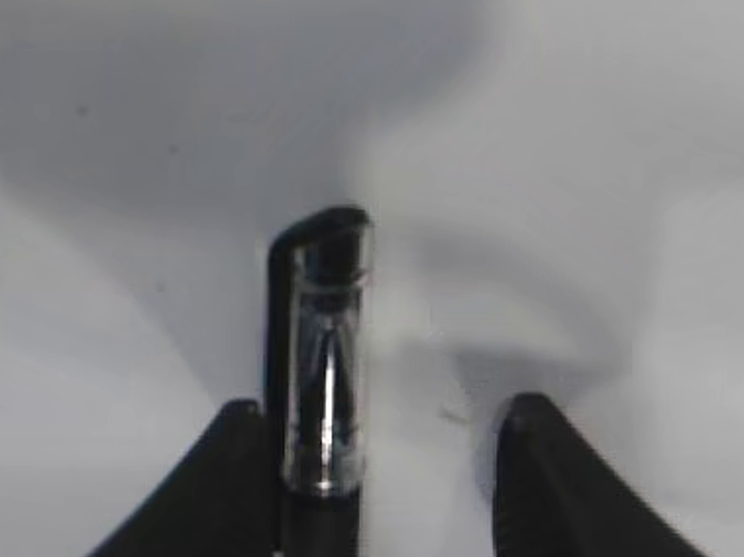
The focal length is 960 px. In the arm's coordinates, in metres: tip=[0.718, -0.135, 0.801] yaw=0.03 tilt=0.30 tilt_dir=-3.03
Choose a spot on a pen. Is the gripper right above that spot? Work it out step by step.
Pen: at (330, 246)
Going straight down, the gripper lands at: (375, 424)
Error right in the picture ≈ -0.005 m
Error up in the picture ≈ 0.025 m
Picture right, in the arm's axes = (cos(yaw), sin(yaw)) = (cos(0.03), sin(0.03)) = (1.000, 0.030)
Picture up, in the arm's axes = (-sin(yaw), cos(yaw)) = (-0.030, 1.000)
Move = error right × picture right + error up × picture up = -0.005 × (1.000, 0.030) + 0.025 × (-0.030, 1.000) = (-0.006, 0.025) m
New position = tip + move = (0.718, -0.135) + (-0.006, 0.025) = (0.712, -0.110) m
Distance to move = √((-0.006)² + 0.025²) = 0.026 m
Lined up (within 0.02 m)? 0.026 ≥ 0.02, so no
